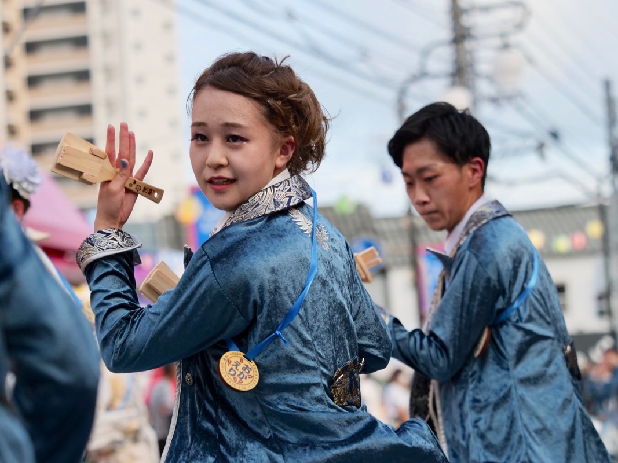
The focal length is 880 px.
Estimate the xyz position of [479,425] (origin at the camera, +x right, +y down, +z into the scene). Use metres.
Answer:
(0.55, 0.63, 2.84)

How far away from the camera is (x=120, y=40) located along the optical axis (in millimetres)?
62901

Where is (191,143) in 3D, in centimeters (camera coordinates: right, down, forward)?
(-31, -23, 232)

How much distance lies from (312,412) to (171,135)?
203 feet

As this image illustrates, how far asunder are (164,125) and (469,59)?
52.2 metres

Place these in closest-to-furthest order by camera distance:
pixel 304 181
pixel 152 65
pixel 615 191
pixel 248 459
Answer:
pixel 248 459
pixel 304 181
pixel 615 191
pixel 152 65

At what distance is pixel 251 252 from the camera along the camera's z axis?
2043 millimetres

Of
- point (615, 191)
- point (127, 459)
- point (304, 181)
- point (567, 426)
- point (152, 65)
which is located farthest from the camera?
point (152, 65)

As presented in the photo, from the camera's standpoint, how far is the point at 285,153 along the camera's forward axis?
7.69 ft

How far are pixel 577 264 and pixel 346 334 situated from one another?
41.0m

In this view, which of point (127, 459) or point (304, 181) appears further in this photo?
point (127, 459)

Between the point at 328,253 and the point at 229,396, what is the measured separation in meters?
0.44

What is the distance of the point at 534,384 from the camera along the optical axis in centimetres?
282

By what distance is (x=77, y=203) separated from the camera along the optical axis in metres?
61.9

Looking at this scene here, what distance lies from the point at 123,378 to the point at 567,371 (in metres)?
3.14

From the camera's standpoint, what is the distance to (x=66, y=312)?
1.13 meters

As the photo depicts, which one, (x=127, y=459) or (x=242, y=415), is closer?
(x=242, y=415)

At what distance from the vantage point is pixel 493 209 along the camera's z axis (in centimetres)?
306

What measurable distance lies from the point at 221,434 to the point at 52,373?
3.22 ft

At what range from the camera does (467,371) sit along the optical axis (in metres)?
2.91

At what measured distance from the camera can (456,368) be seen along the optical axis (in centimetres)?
286

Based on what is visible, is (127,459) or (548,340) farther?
(127,459)

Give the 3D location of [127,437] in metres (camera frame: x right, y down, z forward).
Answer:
(-1.10, 1.25, 5.32)
